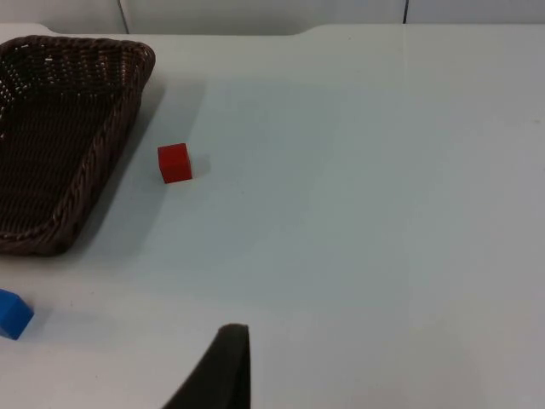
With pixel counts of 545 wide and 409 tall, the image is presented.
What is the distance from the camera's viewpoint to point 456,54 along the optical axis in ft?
2.250

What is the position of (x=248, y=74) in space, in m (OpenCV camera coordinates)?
(-0.031, -0.190, 0.684)

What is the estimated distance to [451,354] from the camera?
413mm

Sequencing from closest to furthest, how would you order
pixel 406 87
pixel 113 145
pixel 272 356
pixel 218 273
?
pixel 272 356, pixel 218 273, pixel 113 145, pixel 406 87

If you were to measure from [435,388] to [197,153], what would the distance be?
34.8 centimetres

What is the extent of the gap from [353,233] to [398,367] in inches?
5.43

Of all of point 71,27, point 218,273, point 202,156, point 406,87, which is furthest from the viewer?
point 71,27

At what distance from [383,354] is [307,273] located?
0.098 meters

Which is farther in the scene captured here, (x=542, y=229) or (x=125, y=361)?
(x=542, y=229)

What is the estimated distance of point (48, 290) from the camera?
1.562ft

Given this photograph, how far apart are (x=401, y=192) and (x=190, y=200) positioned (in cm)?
21.8

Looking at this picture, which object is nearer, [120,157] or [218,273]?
[218,273]

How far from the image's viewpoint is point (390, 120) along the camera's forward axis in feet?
1.988

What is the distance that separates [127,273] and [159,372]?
0.108m

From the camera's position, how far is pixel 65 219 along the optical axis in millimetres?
452

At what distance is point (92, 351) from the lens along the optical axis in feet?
1.423

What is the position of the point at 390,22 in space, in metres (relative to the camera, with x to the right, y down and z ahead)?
(0.164, -0.271, 0.721)

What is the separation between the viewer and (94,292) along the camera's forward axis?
47.2 centimetres

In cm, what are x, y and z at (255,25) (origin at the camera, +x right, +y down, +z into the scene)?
(-2.4, -27.5, 74.3)

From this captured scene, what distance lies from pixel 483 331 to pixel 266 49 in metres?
0.474

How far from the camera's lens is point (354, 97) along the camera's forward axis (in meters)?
0.638

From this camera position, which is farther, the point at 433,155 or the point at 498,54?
the point at 498,54

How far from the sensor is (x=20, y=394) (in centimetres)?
41.3
